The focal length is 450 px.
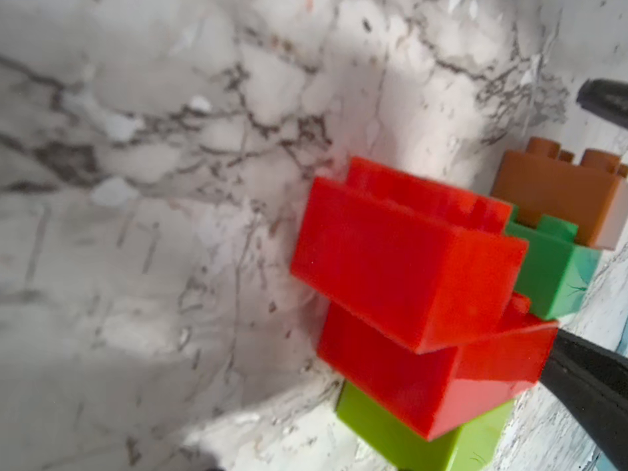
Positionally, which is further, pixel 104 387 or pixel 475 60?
pixel 475 60

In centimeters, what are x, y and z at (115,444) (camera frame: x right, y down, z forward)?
(-3.3, 3.3, 7.4)

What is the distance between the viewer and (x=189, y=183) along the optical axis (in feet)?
0.224

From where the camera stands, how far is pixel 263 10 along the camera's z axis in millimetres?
68

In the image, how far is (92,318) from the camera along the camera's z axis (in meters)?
0.064

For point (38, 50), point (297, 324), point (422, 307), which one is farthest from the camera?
point (297, 324)

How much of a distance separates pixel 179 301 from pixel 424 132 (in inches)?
2.66

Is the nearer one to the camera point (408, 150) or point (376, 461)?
point (408, 150)

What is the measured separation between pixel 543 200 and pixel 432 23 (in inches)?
2.54

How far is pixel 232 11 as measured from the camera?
0.212 feet

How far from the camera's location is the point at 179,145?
6.5 centimetres

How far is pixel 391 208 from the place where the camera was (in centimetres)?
7.5

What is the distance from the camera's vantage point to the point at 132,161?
6.1 centimetres

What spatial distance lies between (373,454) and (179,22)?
0.130 metres

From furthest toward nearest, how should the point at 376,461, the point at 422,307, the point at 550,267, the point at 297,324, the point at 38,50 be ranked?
the point at 376,461 > the point at 550,267 > the point at 297,324 > the point at 422,307 > the point at 38,50

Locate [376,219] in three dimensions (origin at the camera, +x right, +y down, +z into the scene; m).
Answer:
(0.011, -0.002, 0.077)

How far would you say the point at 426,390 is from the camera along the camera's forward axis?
0.286 feet

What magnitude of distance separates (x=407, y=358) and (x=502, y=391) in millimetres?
34

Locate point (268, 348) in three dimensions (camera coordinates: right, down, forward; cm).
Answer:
(-0.9, 2.2, 9.3)

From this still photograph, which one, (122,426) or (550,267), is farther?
(550,267)

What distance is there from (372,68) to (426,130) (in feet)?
0.086

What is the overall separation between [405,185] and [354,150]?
0.016 metres

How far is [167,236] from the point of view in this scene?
0.069 meters
